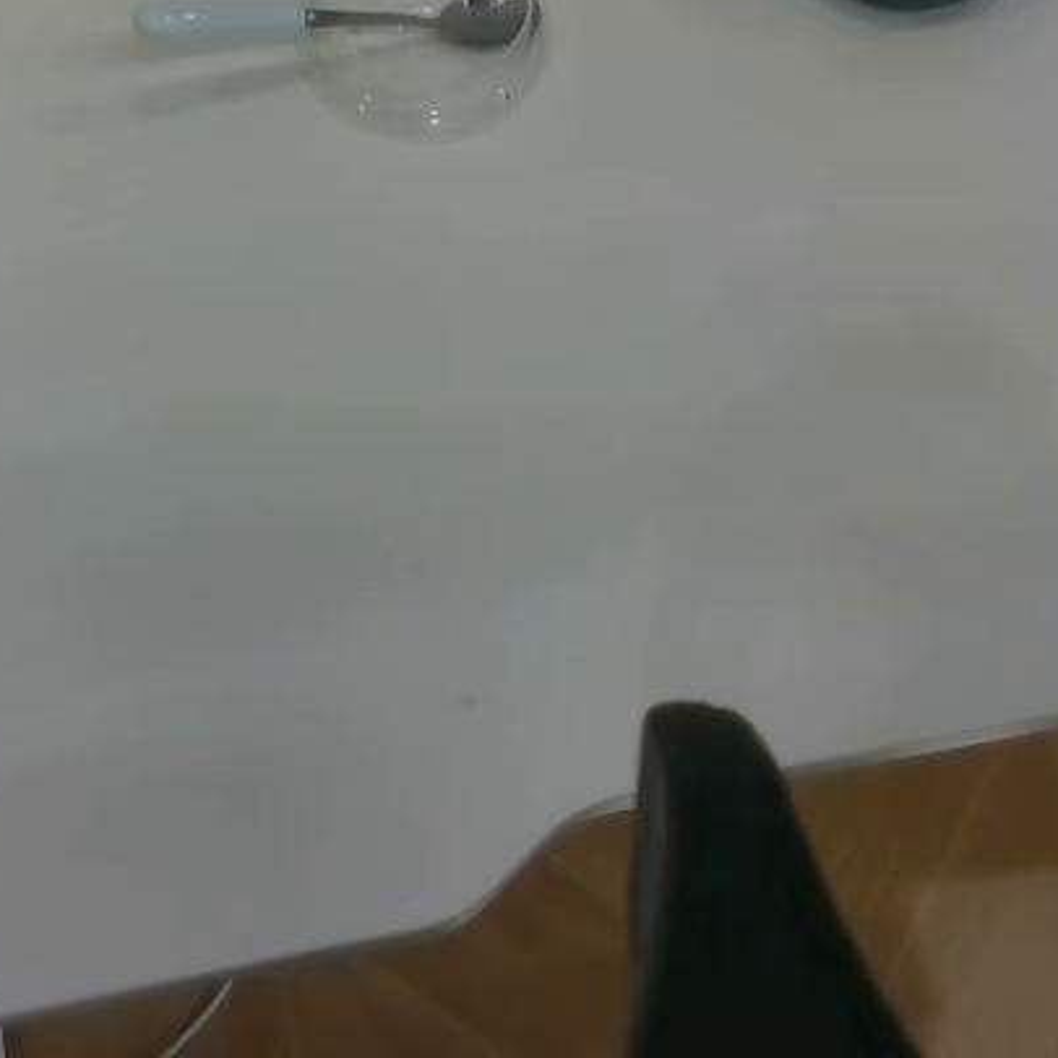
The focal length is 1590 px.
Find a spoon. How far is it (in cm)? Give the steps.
Location: (478, 22)
Opposite edges: (140, 34), (530, 15)
Size in pixels = sqrt((530 - 140)^2 + (34 - 15)^2) = 390 px
Physical size: about 14.3 cm
Distance from the camera = focal length * physical size / size in pixels = 1590 * 14.3 / 390 = 58.3 cm
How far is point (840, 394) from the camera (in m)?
0.54
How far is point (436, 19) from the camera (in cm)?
58.9
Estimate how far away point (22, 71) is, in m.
0.58
